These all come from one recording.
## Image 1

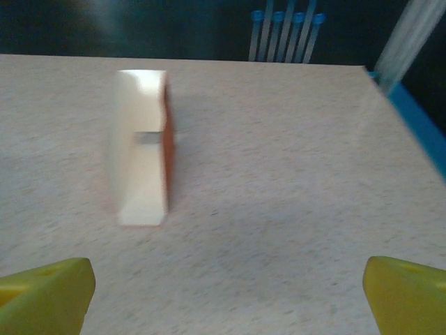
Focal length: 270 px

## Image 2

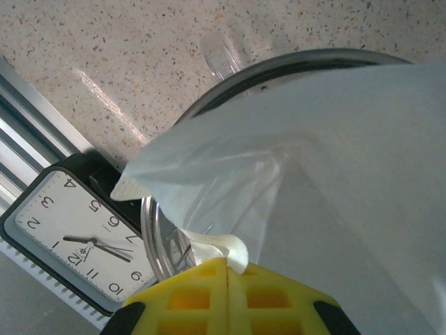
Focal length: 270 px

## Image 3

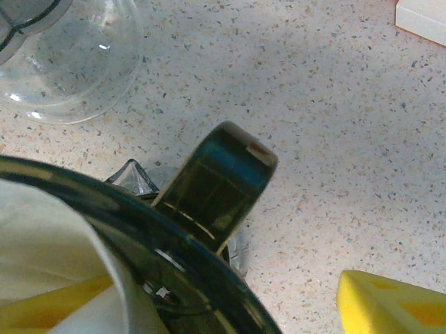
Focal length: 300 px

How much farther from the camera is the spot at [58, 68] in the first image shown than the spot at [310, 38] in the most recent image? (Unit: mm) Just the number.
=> 268
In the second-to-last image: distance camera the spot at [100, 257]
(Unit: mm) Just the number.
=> 261
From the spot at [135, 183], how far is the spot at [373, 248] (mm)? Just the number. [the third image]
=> 177
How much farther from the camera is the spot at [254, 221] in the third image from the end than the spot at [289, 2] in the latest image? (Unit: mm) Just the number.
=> 94
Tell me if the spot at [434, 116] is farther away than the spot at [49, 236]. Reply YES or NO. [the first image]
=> YES
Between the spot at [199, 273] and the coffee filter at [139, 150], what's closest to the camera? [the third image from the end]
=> spot at [199, 273]
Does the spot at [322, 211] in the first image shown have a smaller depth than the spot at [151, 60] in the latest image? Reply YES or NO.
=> NO
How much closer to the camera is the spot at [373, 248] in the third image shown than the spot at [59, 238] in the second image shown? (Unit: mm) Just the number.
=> 44
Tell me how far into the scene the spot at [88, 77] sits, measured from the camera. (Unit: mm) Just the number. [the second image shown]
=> 237
